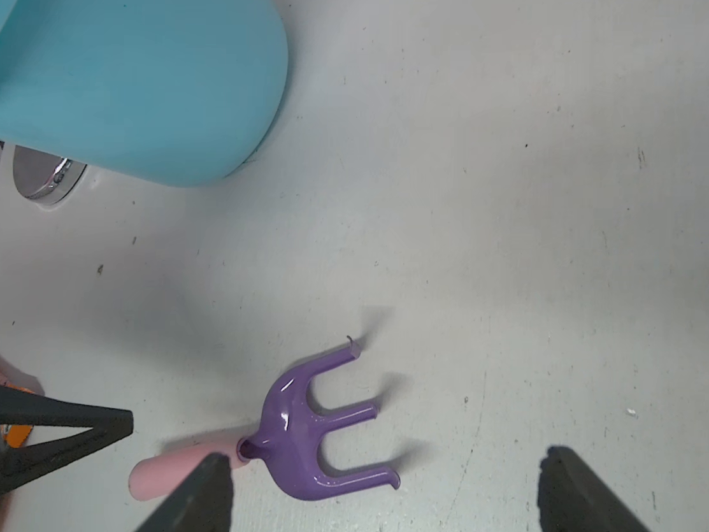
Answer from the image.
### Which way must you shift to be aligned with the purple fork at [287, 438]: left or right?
left

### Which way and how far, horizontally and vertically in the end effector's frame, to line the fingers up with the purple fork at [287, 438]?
left 4.7 centimetres, down 13.6 centimetres

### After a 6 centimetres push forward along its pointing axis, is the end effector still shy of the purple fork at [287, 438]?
yes

